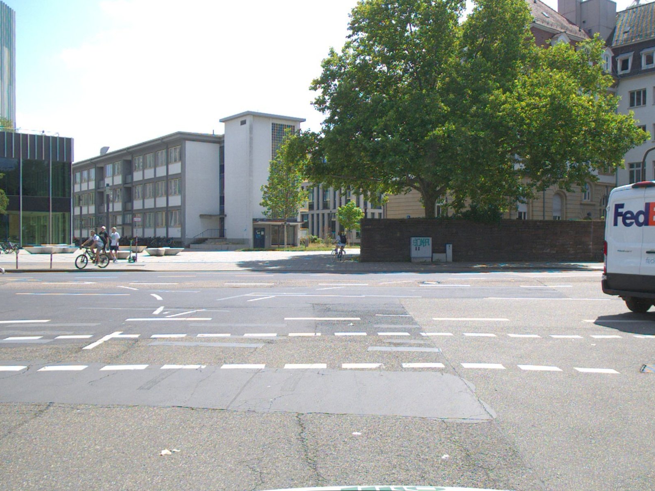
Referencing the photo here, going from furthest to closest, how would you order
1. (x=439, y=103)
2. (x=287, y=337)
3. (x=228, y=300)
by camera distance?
(x=439, y=103)
(x=228, y=300)
(x=287, y=337)

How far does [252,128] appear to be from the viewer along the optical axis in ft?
216

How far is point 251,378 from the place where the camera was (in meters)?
7.20

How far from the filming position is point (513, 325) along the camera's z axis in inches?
451

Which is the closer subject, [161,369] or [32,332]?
[161,369]

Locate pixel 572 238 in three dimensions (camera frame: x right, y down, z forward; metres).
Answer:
(14.27, -0.39, 37.91)

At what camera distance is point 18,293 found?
678 inches

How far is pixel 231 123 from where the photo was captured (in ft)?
226

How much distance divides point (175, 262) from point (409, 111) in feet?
48.7

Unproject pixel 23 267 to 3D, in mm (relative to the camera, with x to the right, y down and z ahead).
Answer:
(-15039, 1047, 33477)

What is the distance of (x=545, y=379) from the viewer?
7.15 metres

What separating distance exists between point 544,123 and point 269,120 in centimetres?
3932

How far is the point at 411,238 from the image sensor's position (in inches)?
1462

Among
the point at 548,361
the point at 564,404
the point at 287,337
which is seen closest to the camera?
the point at 564,404

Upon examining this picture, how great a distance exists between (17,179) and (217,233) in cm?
1960

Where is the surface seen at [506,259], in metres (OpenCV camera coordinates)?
(10.29, 0.77, 37.68)

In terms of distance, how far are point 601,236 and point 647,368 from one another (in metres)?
5.43

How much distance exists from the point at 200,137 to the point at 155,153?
27.0 ft

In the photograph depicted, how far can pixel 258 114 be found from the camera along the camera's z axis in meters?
65.7

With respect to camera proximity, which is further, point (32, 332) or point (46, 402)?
point (32, 332)

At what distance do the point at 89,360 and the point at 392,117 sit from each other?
26.8 m

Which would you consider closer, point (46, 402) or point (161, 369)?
point (46, 402)

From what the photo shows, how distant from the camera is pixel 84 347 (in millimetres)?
9188
